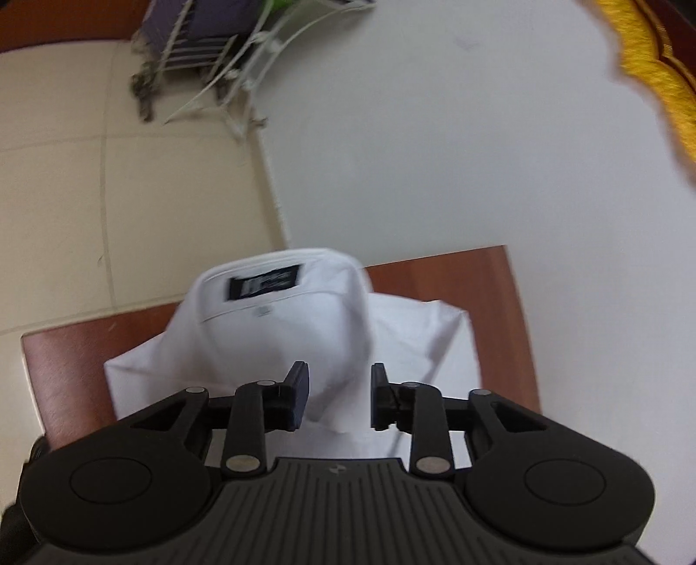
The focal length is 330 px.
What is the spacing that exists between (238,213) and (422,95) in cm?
74.4

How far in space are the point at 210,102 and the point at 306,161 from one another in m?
0.555

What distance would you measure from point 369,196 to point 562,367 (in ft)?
2.039

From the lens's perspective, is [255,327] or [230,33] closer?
[255,327]

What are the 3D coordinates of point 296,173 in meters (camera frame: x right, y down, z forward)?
(-0.147, -0.391, 1.026)

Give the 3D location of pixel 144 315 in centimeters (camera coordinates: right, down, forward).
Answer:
(-12.9, 1.6, 18.6)

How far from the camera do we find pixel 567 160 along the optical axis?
0.457 meters

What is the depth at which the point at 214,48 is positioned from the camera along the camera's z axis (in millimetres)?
877

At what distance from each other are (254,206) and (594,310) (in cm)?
110.5

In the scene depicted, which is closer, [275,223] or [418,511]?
[418,511]

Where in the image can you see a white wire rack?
[226, 57]

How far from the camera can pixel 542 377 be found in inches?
22.35

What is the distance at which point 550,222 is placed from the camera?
513 mm

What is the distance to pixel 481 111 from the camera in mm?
557

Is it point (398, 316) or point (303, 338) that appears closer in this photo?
point (303, 338)

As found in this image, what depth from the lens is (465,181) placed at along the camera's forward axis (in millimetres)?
628

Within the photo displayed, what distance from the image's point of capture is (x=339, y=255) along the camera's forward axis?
0.257 m

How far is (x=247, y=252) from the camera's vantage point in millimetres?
1092
